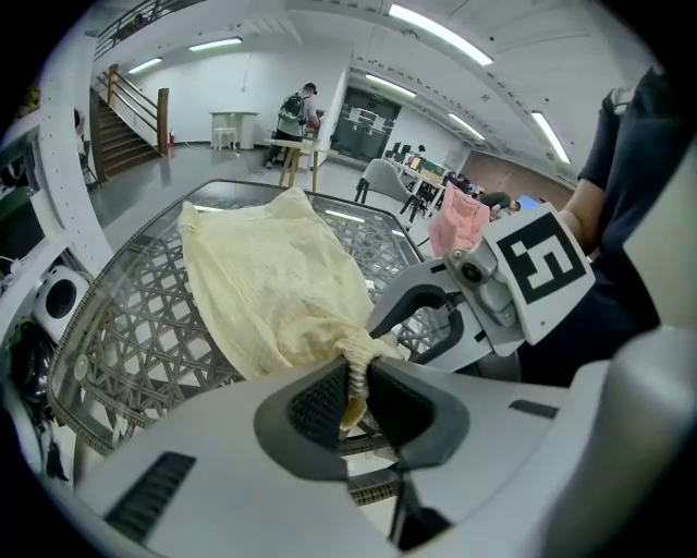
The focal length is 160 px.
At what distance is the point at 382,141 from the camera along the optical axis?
4.37m

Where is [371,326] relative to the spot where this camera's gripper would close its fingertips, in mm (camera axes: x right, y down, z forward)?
(13, -6, 49)

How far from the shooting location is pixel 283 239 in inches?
9.94

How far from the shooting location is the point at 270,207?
0.965ft

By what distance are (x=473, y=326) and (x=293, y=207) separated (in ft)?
1.08

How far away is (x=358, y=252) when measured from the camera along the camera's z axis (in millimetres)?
350

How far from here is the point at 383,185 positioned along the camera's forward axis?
1.25 meters

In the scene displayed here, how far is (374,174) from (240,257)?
130.7 cm

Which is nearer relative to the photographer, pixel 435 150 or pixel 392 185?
pixel 392 185

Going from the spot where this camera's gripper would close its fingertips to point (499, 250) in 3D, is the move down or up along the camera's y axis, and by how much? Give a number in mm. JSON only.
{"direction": "up", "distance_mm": 75}

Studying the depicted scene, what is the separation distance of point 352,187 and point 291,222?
3.13 m

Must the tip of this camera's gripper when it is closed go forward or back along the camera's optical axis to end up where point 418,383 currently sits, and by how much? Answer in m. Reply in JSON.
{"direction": "back", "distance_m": 0.042}

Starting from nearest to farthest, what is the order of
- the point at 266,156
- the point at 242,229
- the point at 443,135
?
the point at 242,229 → the point at 266,156 → the point at 443,135

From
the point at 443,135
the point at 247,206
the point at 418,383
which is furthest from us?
the point at 443,135

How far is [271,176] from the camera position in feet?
7.47

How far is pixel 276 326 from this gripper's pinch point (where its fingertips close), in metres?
0.10

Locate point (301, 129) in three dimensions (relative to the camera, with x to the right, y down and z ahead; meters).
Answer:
(-0.992, -2.983, 2.531)

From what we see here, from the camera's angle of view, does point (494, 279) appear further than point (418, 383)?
Yes

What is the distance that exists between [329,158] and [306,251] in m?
5.46

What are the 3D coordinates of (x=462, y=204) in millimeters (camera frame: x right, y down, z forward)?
(1100, -735, 1364)

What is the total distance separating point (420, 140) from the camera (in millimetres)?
4098

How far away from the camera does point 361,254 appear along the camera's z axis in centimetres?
34.5

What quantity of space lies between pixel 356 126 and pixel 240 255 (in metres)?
6.11

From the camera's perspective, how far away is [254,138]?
8.238ft

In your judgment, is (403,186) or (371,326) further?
(403,186)

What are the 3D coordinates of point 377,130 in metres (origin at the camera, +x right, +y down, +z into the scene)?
(0.837, -4.716, 4.137)

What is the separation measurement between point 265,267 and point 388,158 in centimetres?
574.8
